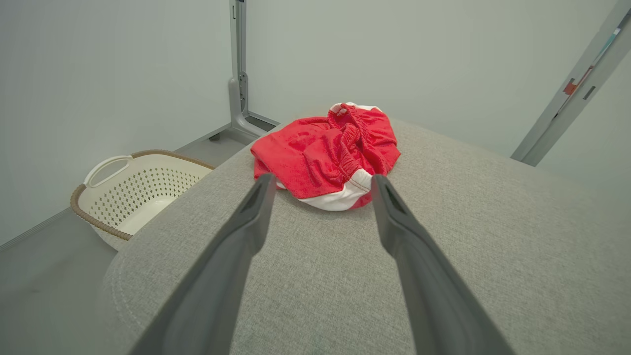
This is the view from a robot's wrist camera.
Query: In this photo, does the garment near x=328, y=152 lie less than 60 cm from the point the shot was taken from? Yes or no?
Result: yes
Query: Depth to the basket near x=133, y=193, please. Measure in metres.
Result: 0.594 m
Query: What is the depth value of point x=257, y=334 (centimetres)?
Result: 17.0 cm
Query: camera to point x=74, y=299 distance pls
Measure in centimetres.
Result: 45.0 cm
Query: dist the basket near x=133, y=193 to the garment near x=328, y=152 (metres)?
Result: 0.572 m
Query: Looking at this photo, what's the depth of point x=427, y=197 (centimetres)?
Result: 29.1 cm
